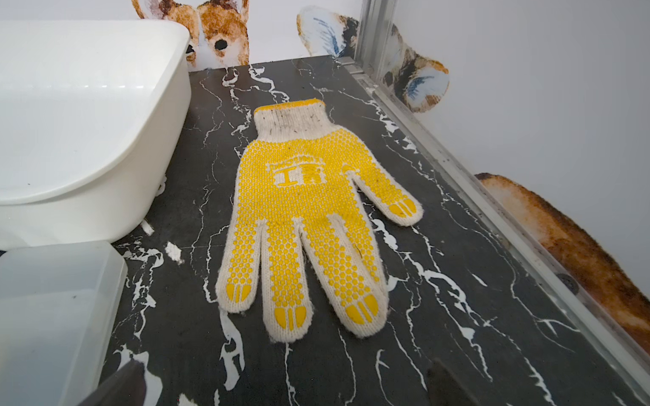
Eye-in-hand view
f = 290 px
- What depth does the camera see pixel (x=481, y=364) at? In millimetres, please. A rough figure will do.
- 171 mm.
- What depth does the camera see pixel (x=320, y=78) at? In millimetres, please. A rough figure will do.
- 386 mm.
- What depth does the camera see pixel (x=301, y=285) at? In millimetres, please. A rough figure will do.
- 180 mm.
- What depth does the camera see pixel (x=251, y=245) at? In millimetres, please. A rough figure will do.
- 194 mm.
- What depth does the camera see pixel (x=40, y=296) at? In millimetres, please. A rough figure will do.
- 139 mm.
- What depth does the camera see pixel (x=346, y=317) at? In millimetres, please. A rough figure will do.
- 169 mm.
